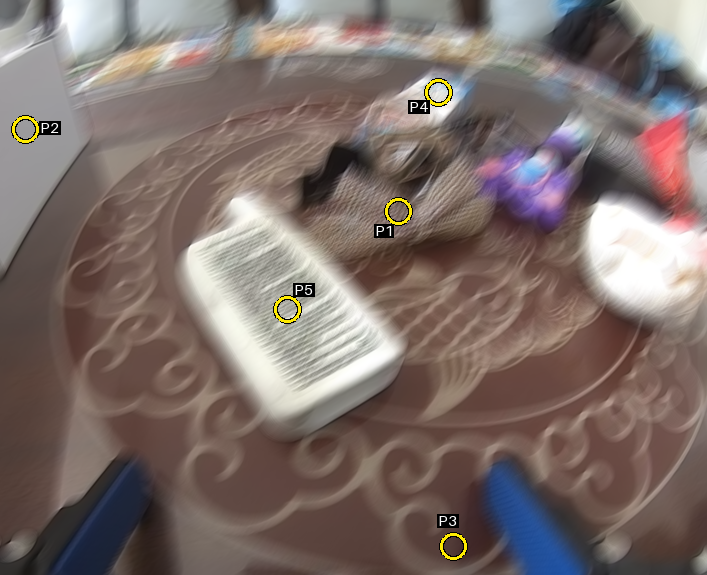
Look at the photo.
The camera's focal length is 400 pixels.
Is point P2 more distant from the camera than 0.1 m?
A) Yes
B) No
A) Yes
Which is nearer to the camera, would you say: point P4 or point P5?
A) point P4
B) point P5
B) point P5
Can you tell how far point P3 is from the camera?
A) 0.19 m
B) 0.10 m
B) 0.10 m
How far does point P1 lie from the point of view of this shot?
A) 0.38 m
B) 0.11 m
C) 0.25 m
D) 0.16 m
D) 0.16 m
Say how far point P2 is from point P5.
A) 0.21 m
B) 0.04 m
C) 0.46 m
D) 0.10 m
A) 0.21 m
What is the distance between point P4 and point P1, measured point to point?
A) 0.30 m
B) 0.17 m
B) 0.17 m
